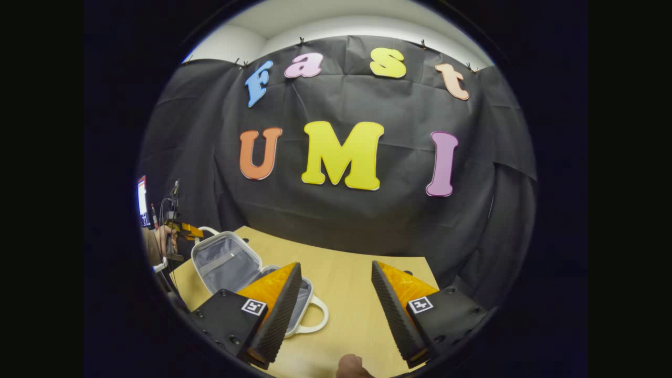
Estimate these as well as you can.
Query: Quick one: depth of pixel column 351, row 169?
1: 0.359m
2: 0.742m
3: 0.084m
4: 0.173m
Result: 2: 0.742m
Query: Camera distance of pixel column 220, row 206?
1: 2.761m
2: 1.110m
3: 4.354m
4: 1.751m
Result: 2: 1.110m
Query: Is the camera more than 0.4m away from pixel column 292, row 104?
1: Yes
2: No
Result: 1: Yes
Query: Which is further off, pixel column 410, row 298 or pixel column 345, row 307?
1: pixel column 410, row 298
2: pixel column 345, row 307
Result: 2: pixel column 345, row 307
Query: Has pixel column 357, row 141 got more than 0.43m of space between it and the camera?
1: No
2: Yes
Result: 2: Yes
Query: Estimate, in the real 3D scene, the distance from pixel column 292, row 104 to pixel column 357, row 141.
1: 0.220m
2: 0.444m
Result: 2: 0.444m
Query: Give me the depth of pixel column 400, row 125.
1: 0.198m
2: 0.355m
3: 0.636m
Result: 3: 0.636m
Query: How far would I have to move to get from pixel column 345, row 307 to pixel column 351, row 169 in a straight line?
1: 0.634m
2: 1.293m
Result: 1: 0.634m
